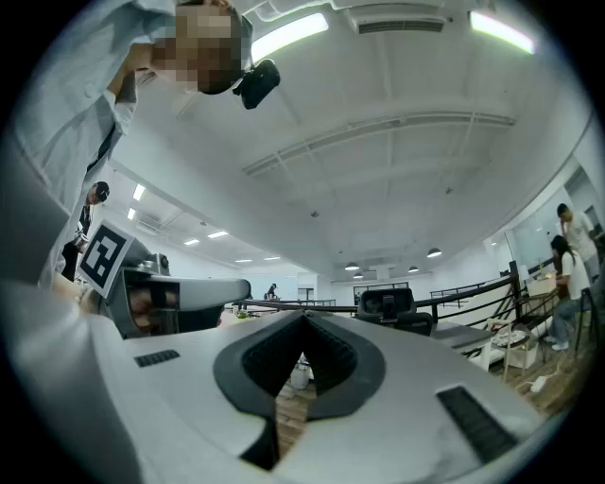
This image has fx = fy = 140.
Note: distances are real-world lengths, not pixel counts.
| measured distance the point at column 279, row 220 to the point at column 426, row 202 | 399 centimetres |
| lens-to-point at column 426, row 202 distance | 310 centimetres |
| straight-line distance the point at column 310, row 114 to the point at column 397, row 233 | 453 centimetres |
